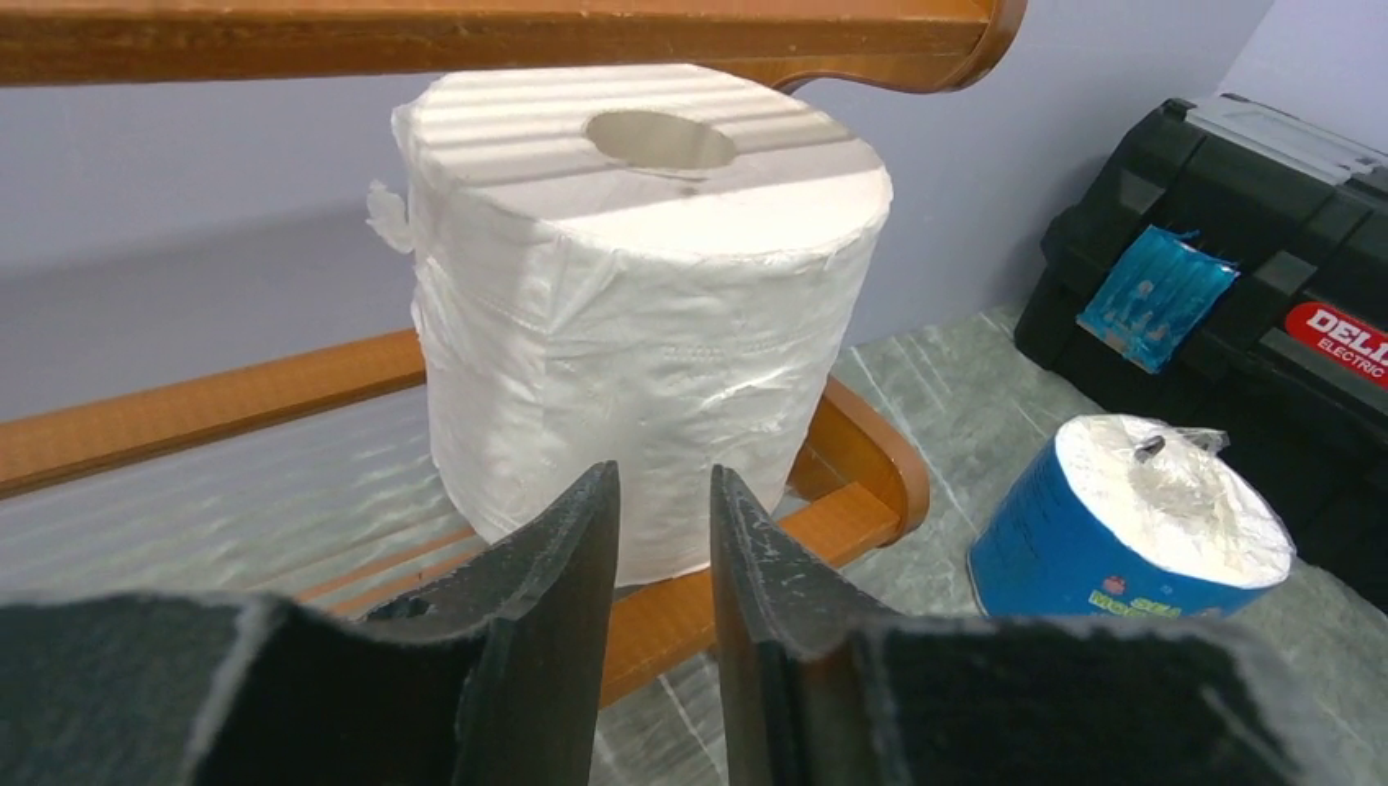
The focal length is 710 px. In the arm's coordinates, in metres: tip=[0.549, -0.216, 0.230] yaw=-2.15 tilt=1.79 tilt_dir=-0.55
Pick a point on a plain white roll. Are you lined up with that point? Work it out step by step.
Plain white roll: pixel (648, 205)
Going straight down, the gripper lands at: (636, 614)
Offset right in the picture ≈ -0.010 m
Offset up in the picture ≈ 0.024 m
Picture right, in the arm's axes = (cos(yaw), sin(yaw)) = (cos(-2.15), sin(-2.15)) = (-0.547, -0.837)
Picture up, in the arm's axes = (-sin(yaw), cos(yaw)) = (0.837, -0.547)
Move = offset right × picture right + offset up × picture up = -0.010 × (-0.547, -0.837) + 0.024 × (0.837, -0.547) = (0.026, -0.005) m
New position = tip + move = (0.549, -0.216) + (0.026, -0.005) = (0.575, -0.221) m
Length of the move = √(0.026² + (-0.005)²) = 0.026 m
Lined up (within 0.02 m)? 0.026 ≥ 0.02, so no
